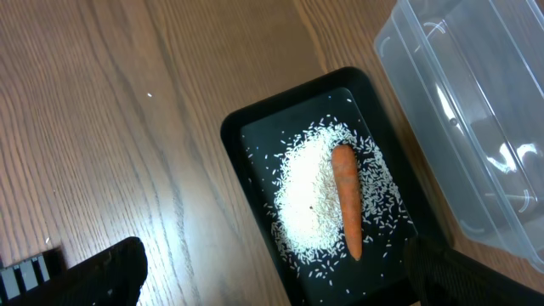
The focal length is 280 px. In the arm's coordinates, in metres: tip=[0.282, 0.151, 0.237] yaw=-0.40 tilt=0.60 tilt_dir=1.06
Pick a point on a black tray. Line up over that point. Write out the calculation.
Black tray: at (274, 119)
Going straight down, the gripper lands at: (258, 209)
Offset right in the picture ~ 0.020 m
Offset up in the picture ~ 0.113 m
Picture right, in the arm's axes = (cos(yaw), sin(yaw)) = (cos(-0.40), sin(-0.40)) = (0.921, -0.389)
Picture up, in the arm's axes = (-sin(yaw), cos(yaw)) = (0.389, 0.921)
Move = offset right * picture right + offset up * picture up = 0.020 * (0.921, -0.389) + 0.113 * (0.389, 0.921) = (0.062, 0.096) m
Target = tip + move = (0.282, 0.151) + (0.062, 0.096) = (0.344, 0.247) m
Distance to move = sqrt(0.062**2 + 0.096**2) = 0.114 m
Lined up already (within 0.02 m)? 0.114 >= 0.02, so no
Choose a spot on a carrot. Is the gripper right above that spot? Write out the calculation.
Carrot: at (344, 161)
Going straight down, the gripper lands at: (258, 209)
Offset right in the picture ~ 0.101 m
Offset up in the picture ~ 0.057 m
Picture right, in the arm's axes = (cos(yaw), sin(yaw)) = (cos(-0.40), sin(-0.40)) = (0.921, -0.389)
Picture up, in the arm's axes = (-sin(yaw), cos(yaw)) = (0.389, 0.921)
Move = offset right * picture right + offset up * picture up = 0.101 * (0.921, -0.389) + 0.057 * (0.389, 0.921) = (0.115, 0.013) m
Target = tip + move = (0.282, 0.151) + (0.115, 0.013) = (0.397, 0.164) m
Distance to move = sqrt(0.115**2 + 0.013**2) = 0.116 m
Lined up (within 0.02 m)? 0.116 >= 0.02, so no
